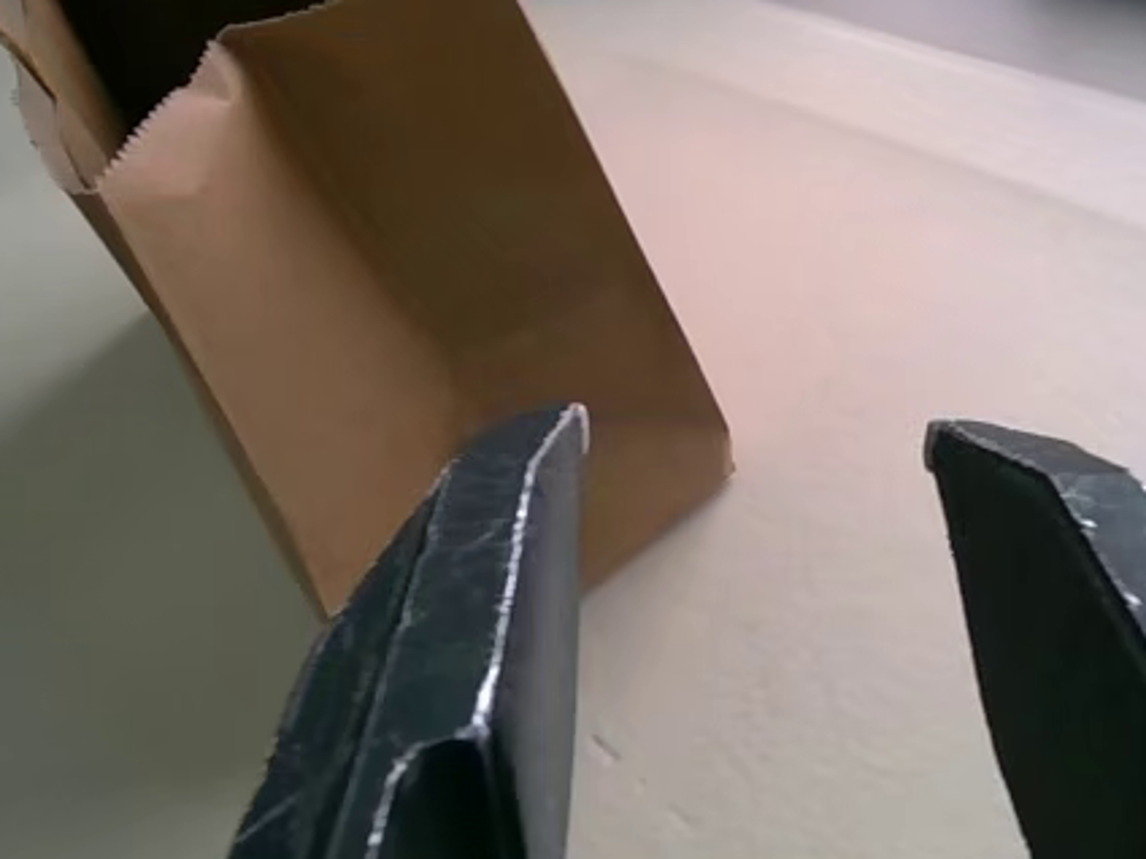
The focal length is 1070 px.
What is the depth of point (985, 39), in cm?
39.3
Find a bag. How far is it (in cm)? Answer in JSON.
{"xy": [368, 222], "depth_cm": 22.3}
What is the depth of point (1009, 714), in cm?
8.2
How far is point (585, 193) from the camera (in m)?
0.227
